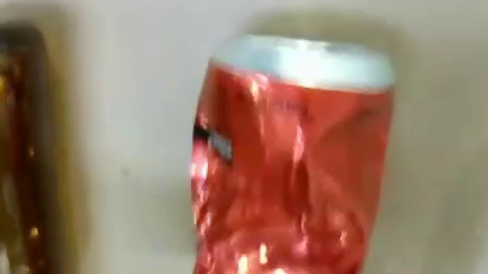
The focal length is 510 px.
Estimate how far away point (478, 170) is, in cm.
15.0
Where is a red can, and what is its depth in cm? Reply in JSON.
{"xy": [293, 116], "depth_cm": 13.3}
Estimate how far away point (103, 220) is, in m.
0.20
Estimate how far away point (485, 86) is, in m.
0.14
